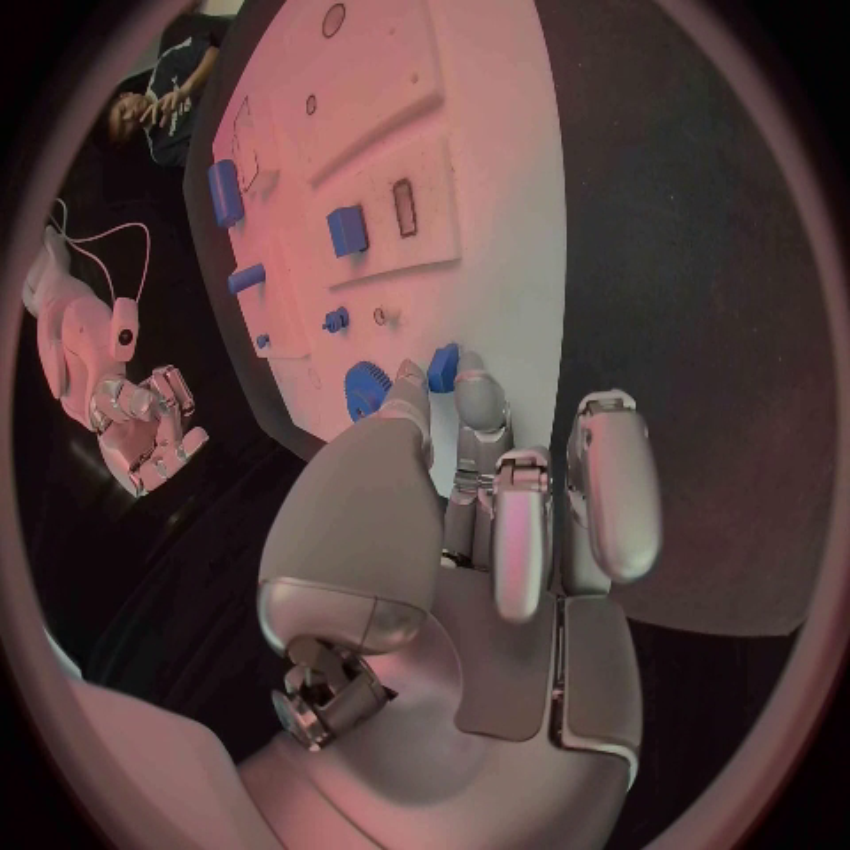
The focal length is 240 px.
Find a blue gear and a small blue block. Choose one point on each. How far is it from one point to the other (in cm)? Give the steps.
Blue gear: at (367, 385), depth ≈ 19.3 cm
Small blue block: at (346, 225), depth ≈ 11.7 cm
Offset in the image plane ≈ 6.6 cm
Depth offset = 19.3 − 11.7 = 7.6 cm
Straight-line distance = √(offset in the image plane² + depth offset²) = √(6.6² + 7.6²) = 10.1 cm
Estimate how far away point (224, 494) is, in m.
0.673
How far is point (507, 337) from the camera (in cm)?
12.9
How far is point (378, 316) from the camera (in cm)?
15.0
